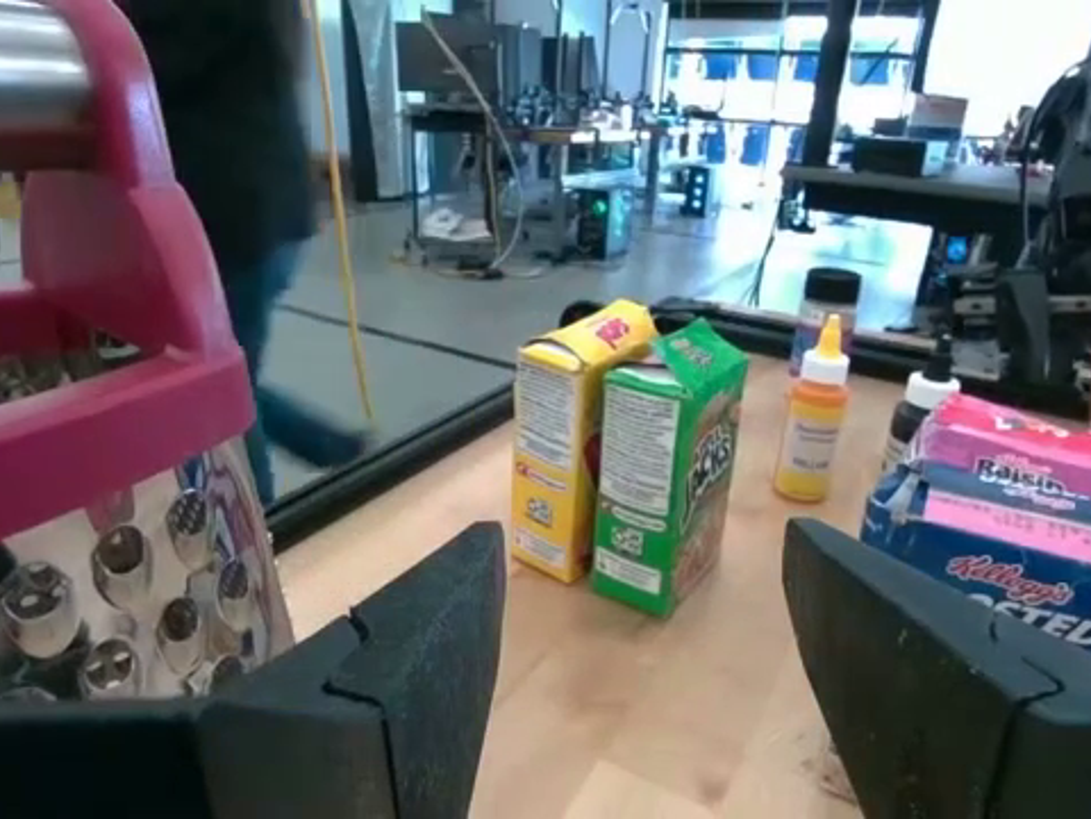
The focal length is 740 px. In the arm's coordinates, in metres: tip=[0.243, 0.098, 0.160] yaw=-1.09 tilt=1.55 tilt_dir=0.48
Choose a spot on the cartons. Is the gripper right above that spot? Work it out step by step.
Cartons: pixel (635, 465)
Going straight down, the gripper lands: below the image
Error right in the image ≈ 0.022 m
Error up in the image ≈ 0.206 m
Image right, in the arm's axes = (cos(yaw), sin(yaw)) = (cos(-1.09), sin(-1.09)) = (0.462, -0.887)
Image up, in the arm's axes = (-sin(yaw), cos(yaw)) = (0.887, 0.462)
Move = error right × image right + error up × image up = 0.022 × (0.462, -0.887) + 0.206 × (0.887, 0.462) = (0.193, 0.076) m
Goal = tip + move = (0.243, 0.098) + (0.193, 0.076) = (0.436, 0.174) m
Length of the move = √(0.193² + 0.076²) = 0.207 m
Lined up (within 0.02 m)? 0.207 ≥ 0.02, so no
